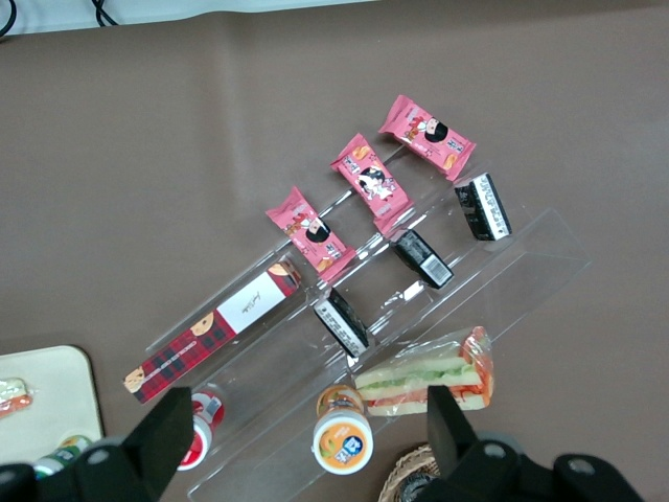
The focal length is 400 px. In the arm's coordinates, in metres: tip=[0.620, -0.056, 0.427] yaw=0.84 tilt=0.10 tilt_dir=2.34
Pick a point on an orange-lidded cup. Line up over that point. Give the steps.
Orange-lidded cup: pixel (343, 438)
Spot straight below the gripper: (331, 287)
Gap right in the image ~ 0.010 m
Gap up in the image ~ -0.122 m
Image right, in the arm's axes = (cos(yaw), sin(yaw)) = (cos(0.84), sin(0.84)) = (0.667, 0.745)
Image up, in the arm's axes = (-sin(yaw), cos(yaw)) = (-0.745, 0.667)
Move = gap right * image right + gap up * image up = 0.010 * (0.667, 0.745) + (-0.122) * (-0.745, 0.667) = (0.098, -0.074) m
Goal = tip + move = (0.620, -0.056) + (0.098, -0.074) = (0.718, -0.130) m
Distance to move = sqrt(0.098**2 + (-0.074)**2) = 0.123 m
Lined up already (within 0.02 m)? 0.123 >= 0.02, so no
